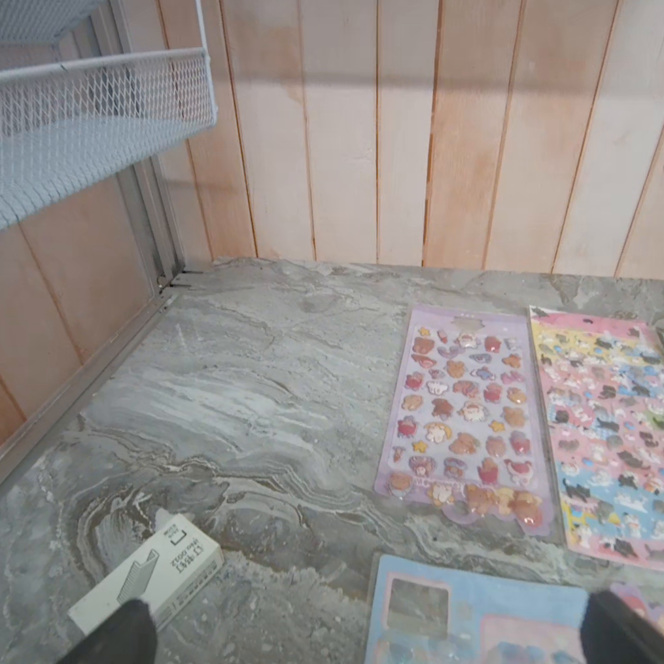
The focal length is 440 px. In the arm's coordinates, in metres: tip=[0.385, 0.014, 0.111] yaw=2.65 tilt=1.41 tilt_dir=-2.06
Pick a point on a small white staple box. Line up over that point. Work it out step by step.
Small white staple box: at (173, 564)
Where the gripper would land: below the image
Error right in the image ≈ -0.089 m
Error up in the image ≈ 0.062 m
Image right, in the arm's axes = (cos(yaw), sin(yaw)) = (cos(2.65), sin(2.65)) = (-0.882, 0.472)
Image up, in the arm's axes = (-sin(yaw), cos(yaw)) = (-0.472, -0.882)
Move = error right * image right + error up * image up = -0.089 * (-0.882, 0.472) + 0.062 * (-0.472, -0.882) = (0.049, -0.097) m
Goal = tip + move = (0.385, 0.014) + (0.049, -0.097) = (0.434, -0.083) m
Length of the move = sqrt(0.049^2 + (-0.097)^2) = 0.109 m
Already lined up (within 0.02 m)? 0.109 >= 0.02, so no
